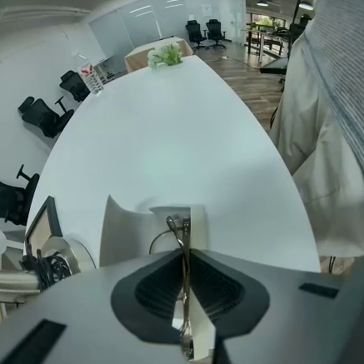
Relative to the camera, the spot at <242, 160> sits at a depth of 16.1 centimetres.
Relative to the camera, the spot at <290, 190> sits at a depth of 12.8 centimetres.
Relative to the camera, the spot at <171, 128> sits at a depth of 22.0 centimetres.
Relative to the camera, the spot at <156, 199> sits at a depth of 16.3 centimetres.
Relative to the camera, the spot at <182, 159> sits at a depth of 18.3 centimetres.
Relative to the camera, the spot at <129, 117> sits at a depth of 27.5 centimetres.
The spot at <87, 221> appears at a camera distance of 17.0 centimetres.
